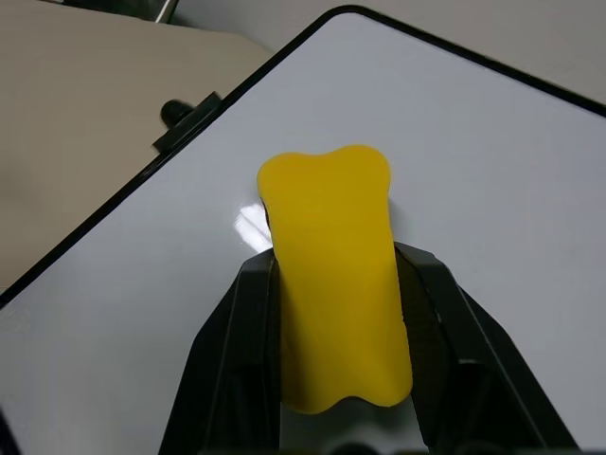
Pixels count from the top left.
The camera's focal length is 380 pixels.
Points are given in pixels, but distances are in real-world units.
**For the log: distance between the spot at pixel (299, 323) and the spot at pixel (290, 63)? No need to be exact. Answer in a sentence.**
The Euclidean distance from the spot at pixel (299, 323) to the spot at pixel (290, 63) measures 10cm.

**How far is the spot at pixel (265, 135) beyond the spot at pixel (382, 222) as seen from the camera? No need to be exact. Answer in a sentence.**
Behind the spot at pixel (382, 222), at a greater camera distance, sits the spot at pixel (265, 135), by 3cm.

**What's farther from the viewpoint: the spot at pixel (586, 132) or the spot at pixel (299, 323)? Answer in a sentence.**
Between the spot at pixel (586, 132) and the spot at pixel (299, 323), the greater distance from the camera belongs to the spot at pixel (586, 132).

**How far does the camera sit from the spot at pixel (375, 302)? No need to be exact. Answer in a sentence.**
From the lens, the spot at pixel (375, 302) is about 9cm away.

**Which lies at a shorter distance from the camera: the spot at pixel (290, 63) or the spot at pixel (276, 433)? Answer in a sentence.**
Out of the spot at pixel (290, 63) and the spot at pixel (276, 433), closest to the camera is the spot at pixel (276, 433).

